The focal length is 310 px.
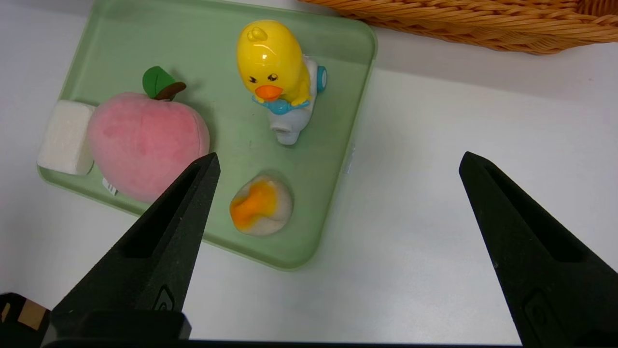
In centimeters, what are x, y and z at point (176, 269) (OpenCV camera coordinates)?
(-3.6, 2.5, 8.4)

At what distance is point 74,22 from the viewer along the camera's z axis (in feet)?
1.44

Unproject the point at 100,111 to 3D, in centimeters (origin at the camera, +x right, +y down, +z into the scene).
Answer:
(-19.9, -6.1, 29.3)

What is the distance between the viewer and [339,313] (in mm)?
301

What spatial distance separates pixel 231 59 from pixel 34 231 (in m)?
0.33

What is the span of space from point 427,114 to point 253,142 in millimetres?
185

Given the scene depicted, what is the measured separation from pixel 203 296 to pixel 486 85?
1.188 feet

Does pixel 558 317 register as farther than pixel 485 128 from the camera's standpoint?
No

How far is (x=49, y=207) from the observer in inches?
15.57

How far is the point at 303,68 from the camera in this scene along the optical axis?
0.887 ft

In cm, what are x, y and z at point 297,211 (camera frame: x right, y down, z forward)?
(-1.5, 3.7, 32.4)

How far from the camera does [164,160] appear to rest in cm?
28.8

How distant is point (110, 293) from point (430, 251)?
279 mm

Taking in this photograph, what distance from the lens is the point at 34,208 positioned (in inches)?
15.76

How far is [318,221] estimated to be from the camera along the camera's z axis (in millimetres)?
318

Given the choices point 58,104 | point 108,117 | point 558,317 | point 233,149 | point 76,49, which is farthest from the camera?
point 76,49

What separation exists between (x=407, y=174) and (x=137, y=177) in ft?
0.85

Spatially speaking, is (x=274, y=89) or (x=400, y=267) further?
(x=400, y=267)

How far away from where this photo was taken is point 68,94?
412mm

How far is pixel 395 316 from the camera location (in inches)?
11.42

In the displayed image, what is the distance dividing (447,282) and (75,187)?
1.444ft

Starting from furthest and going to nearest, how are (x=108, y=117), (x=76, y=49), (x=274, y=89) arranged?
(x=76, y=49), (x=108, y=117), (x=274, y=89)

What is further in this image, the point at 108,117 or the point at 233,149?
the point at 233,149
